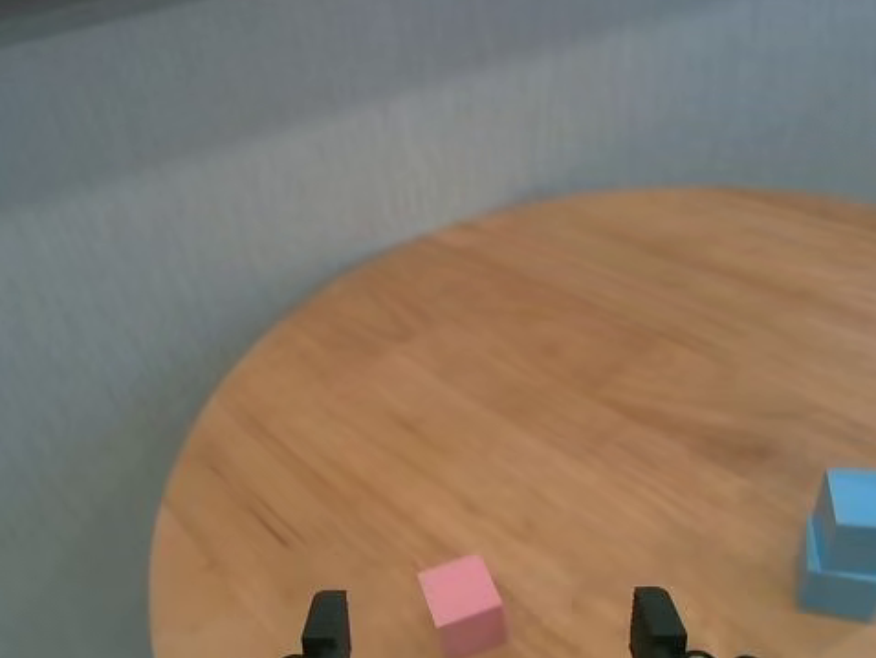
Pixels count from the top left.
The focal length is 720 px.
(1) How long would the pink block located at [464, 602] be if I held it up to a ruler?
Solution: Approx. 1.6 inches
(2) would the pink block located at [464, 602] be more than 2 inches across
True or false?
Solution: False
